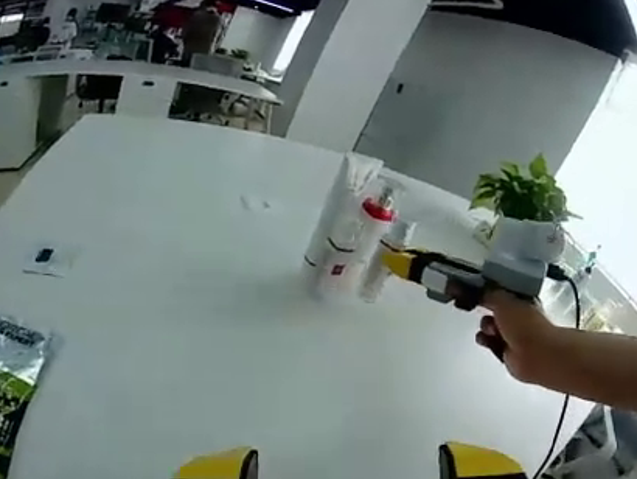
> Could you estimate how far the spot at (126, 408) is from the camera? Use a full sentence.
Looking through the camera, the spot at (126, 408) is about 20.4 centimeters away.
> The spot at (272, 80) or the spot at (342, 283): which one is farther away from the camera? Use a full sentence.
Measured from the camera, the farther of the spot at (272, 80) and the spot at (342, 283) is the spot at (272, 80).
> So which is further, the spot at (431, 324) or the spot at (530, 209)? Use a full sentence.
Of the pair the spot at (431, 324) and the spot at (530, 209), the one farther out is the spot at (530, 209).
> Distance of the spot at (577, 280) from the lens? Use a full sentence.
The spot at (577, 280) has a depth from the camera of 93.3 centimeters.
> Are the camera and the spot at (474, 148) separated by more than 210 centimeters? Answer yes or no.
Yes
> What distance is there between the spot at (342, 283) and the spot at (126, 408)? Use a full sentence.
The direct distance between the spot at (342, 283) and the spot at (126, 408) works out to 29.2 centimeters.
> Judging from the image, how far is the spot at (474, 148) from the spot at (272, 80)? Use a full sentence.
The spot at (474, 148) and the spot at (272, 80) sit about 346.4 centimeters from each other.
